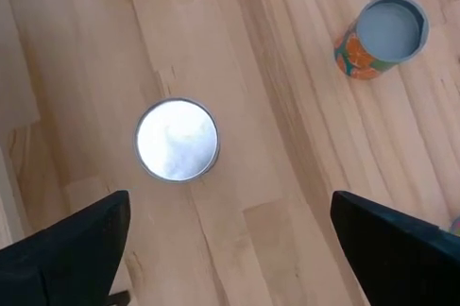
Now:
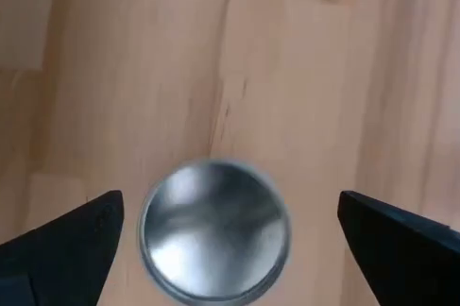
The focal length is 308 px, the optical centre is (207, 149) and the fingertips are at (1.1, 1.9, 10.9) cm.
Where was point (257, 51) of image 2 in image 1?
[171, 45]
